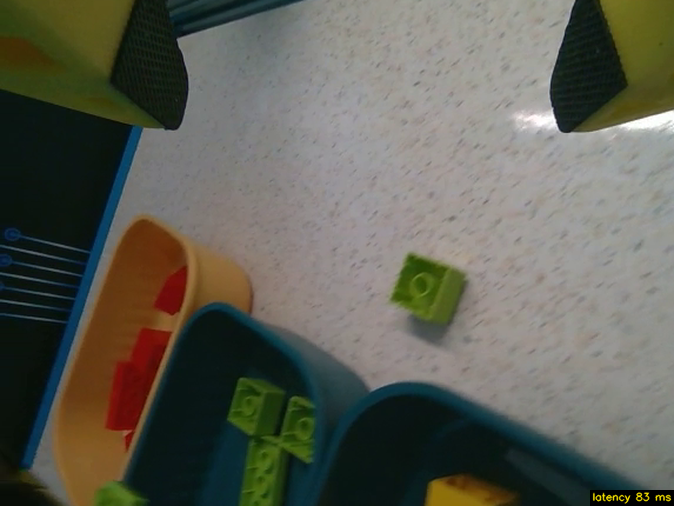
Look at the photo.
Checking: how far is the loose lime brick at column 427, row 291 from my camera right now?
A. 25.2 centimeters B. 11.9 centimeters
A.
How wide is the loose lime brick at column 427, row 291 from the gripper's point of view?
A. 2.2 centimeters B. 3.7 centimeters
B.
